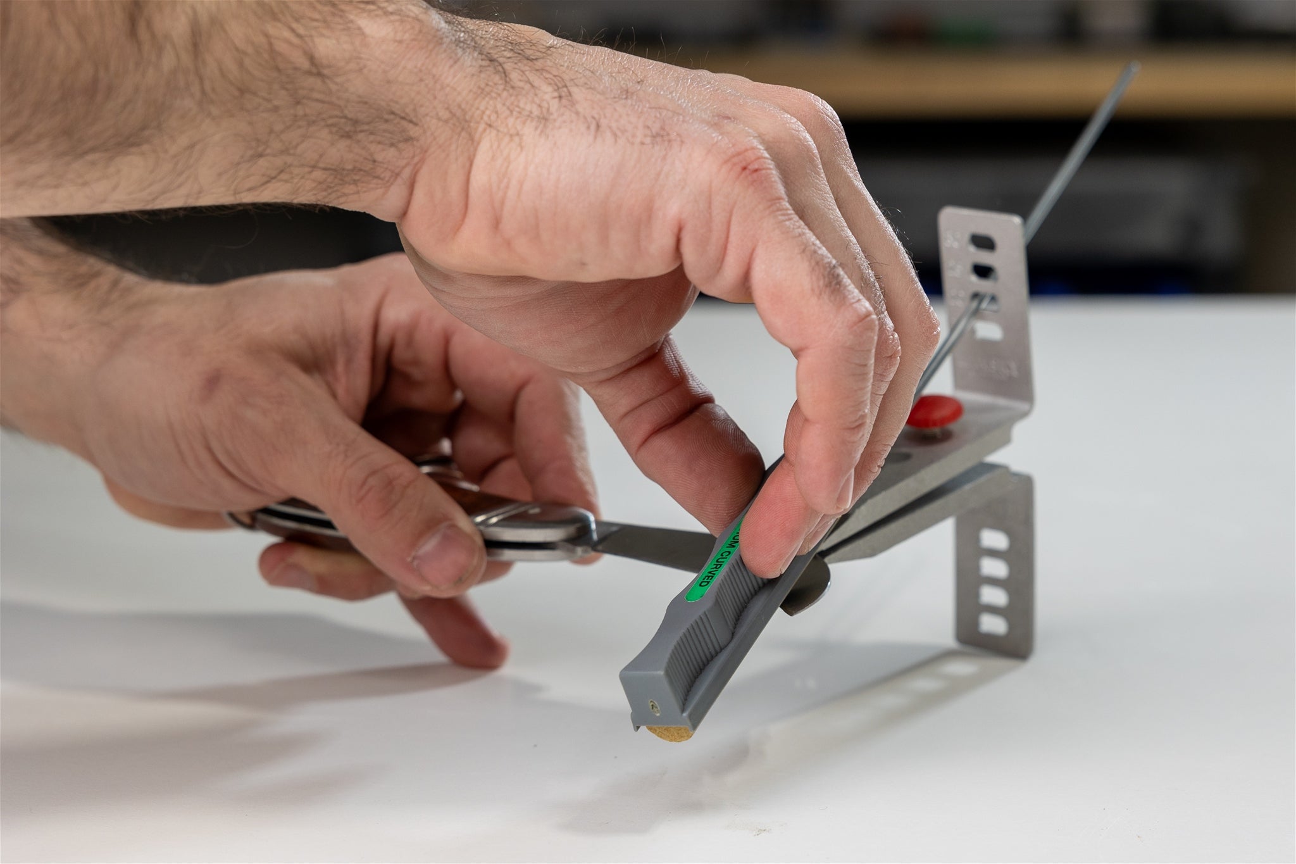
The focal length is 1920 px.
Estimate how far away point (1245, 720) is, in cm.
48.0
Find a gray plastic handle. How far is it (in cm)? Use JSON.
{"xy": [704, 637], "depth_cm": 43.3}
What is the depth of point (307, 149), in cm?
43.0
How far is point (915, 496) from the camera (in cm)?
49.5
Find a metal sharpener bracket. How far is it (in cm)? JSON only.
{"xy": [976, 437], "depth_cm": 50.6}
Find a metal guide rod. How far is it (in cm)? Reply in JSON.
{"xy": [1036, 212], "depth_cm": 53.0}
